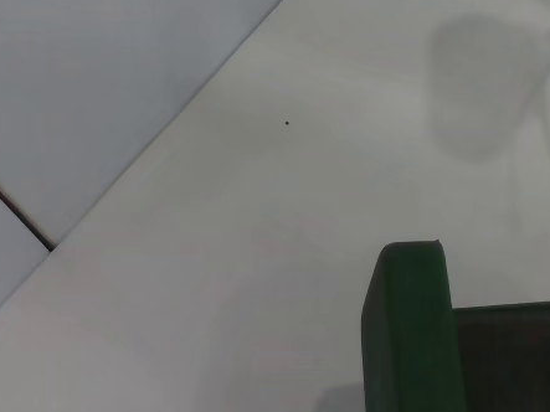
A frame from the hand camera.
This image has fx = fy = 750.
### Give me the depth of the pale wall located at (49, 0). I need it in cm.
36

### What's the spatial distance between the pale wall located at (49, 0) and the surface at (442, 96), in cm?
21

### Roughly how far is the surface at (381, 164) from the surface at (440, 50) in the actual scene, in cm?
9

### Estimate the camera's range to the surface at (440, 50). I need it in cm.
43

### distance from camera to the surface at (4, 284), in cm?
41

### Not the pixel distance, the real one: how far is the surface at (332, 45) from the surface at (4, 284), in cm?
23

